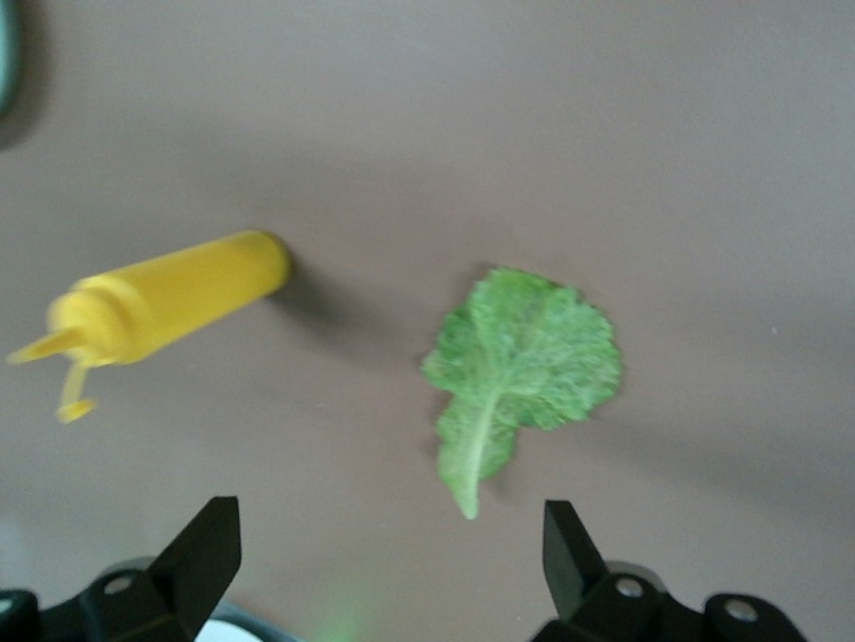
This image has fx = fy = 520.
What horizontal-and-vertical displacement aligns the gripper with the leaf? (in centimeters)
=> right by 7.2, then up by 2.2
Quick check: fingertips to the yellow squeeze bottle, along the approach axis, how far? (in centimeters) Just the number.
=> 9.1
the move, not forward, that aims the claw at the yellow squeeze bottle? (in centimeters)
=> left by 13.7, then up by 5.4
